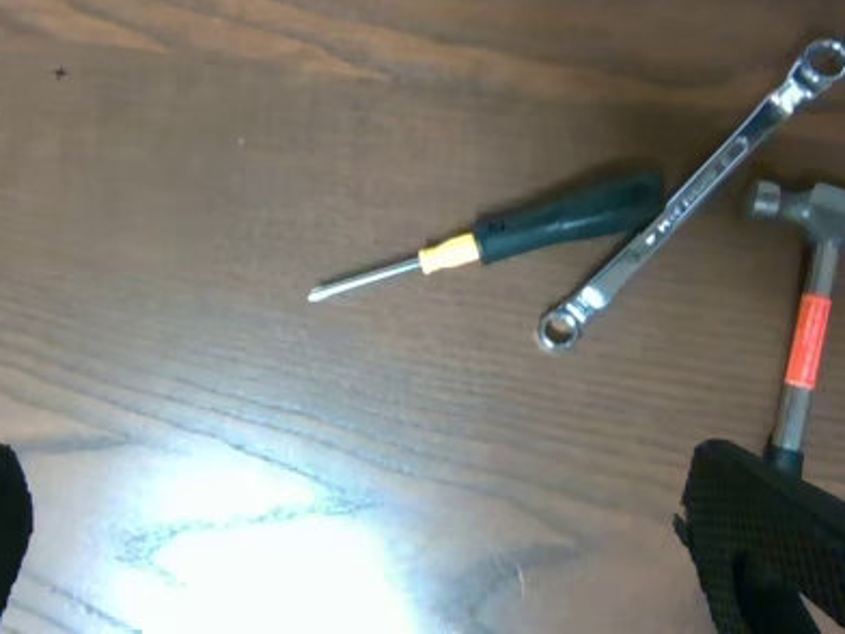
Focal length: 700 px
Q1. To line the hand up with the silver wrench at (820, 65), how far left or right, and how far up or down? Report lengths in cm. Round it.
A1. Correction is 19 cm to the right and 2 cm up.

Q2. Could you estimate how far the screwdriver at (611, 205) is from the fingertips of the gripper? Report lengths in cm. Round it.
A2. Roughly 22 cm.

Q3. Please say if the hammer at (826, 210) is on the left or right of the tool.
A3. Looks like right.

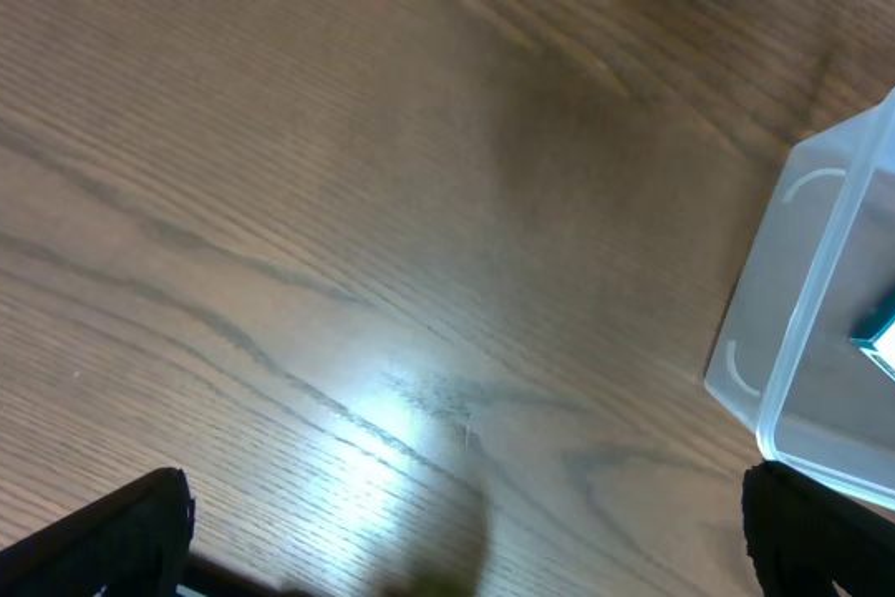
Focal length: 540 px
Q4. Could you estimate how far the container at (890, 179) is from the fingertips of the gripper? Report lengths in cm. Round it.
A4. Roughly 35 cm.

